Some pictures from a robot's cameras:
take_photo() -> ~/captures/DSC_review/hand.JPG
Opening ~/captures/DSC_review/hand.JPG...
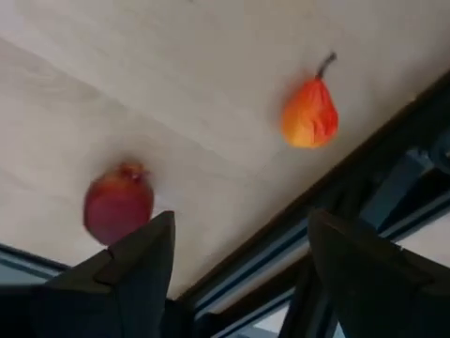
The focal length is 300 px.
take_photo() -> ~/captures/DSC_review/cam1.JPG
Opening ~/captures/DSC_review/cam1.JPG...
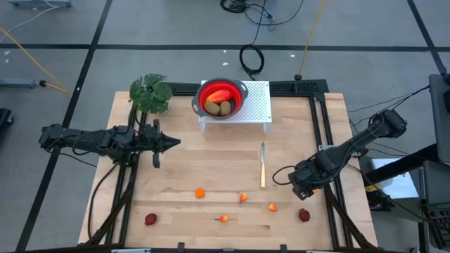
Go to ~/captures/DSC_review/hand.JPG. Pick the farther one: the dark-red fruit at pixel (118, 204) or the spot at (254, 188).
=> spot at (254, 188)
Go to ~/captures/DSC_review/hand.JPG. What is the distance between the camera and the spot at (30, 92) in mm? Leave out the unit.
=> 164
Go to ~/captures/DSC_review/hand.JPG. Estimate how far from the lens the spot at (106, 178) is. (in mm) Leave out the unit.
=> 183
